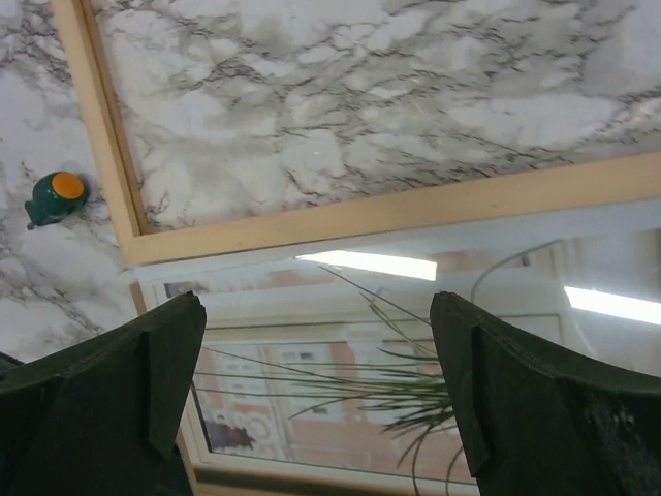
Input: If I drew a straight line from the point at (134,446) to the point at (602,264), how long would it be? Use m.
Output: 0.215 meters
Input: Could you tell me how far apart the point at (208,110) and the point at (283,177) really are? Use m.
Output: 0.073 meters
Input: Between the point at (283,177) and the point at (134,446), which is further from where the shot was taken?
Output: The point at (283,177)
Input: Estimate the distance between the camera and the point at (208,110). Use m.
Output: 0.277 meters
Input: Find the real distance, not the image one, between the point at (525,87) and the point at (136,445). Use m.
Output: 0.220 meters
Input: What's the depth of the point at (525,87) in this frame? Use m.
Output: 0.202 meters
